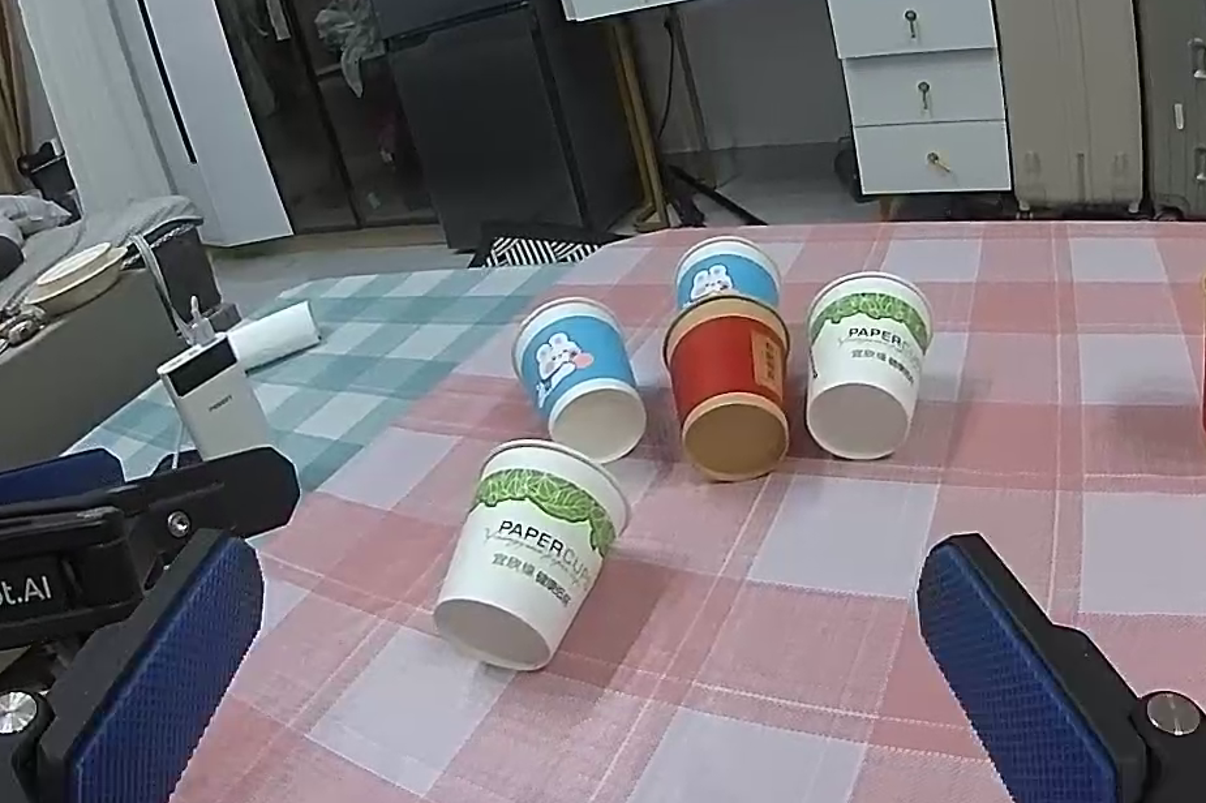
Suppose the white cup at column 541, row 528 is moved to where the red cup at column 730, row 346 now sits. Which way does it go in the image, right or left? right
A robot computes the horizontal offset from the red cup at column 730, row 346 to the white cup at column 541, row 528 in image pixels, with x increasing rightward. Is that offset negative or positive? negative
